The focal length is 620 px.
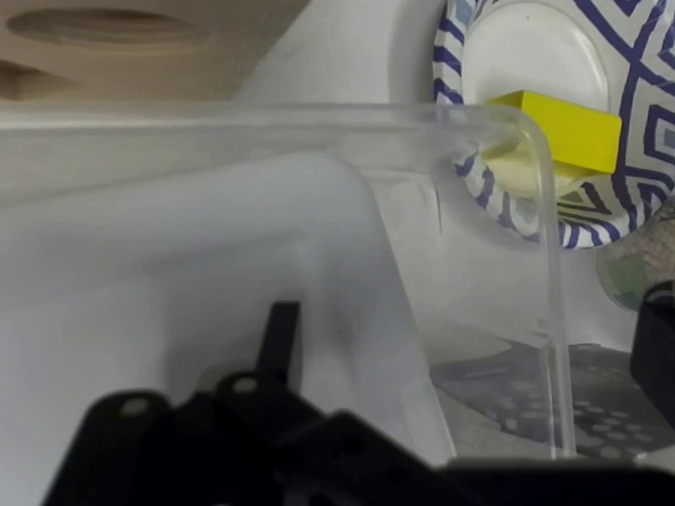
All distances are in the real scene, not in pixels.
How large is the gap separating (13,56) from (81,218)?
5.5 centimetres

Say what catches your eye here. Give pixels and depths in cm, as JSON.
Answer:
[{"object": "lid", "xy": [533, 54], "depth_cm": 31.6}]

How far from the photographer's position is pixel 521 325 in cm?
19.7

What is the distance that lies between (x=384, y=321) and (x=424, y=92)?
161 millimetres

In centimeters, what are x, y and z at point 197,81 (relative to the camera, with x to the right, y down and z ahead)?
(-4.5, -5.5, 20.1)

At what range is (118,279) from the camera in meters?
0.151

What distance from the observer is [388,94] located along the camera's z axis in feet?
0.952

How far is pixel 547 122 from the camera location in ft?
0.934

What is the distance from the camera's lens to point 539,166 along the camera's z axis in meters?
0.181

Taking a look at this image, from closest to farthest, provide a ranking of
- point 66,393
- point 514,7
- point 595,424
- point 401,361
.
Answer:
point 66,393
point 401,361
point 595,424
point 514,7

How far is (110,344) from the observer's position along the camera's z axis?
150 mm

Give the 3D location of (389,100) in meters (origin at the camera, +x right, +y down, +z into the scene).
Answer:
(0.025, -0.072, 0.290)

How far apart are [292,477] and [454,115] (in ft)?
0.381

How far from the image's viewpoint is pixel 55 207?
0.147 meters

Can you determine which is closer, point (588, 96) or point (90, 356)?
point (90, 356)

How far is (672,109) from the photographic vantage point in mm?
312

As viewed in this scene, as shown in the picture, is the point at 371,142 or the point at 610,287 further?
the point at 610,287

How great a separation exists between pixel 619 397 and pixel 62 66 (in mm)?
218
